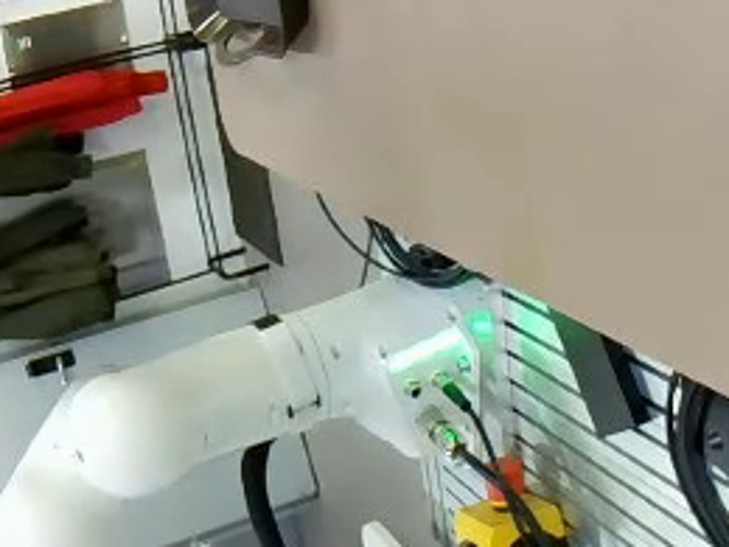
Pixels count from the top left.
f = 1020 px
How far away does pixel (71, 228) sit from the point where this was shot? -> Around 4.62 metres.
In this picture, how far from the camera is pixel (99, 65)? -> Pixel (99, 65) sits about 4.62 metres away.
Based on this photo, what's the distance between pixel (99, 65) and pixel (385, 262)? -> That's roughly 3.94 metres.
How far is pixel (217, 281) from where the picture was taken? -> 5.16 metres.
So how far is pixel (71, 228) from pixel (217, 281)? -> Approximately 0.85 metres.
